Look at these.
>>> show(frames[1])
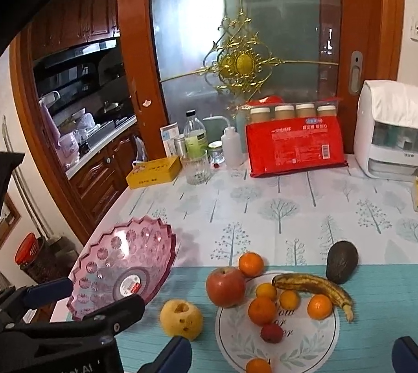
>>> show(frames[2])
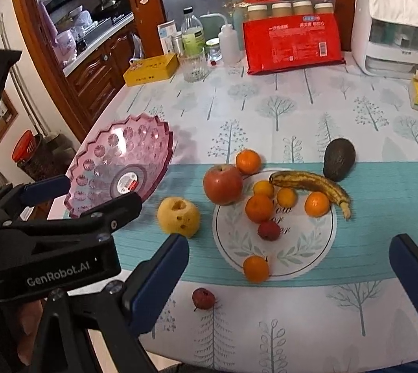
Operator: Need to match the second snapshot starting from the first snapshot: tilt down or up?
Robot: down
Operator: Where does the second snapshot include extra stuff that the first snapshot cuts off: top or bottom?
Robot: bottom
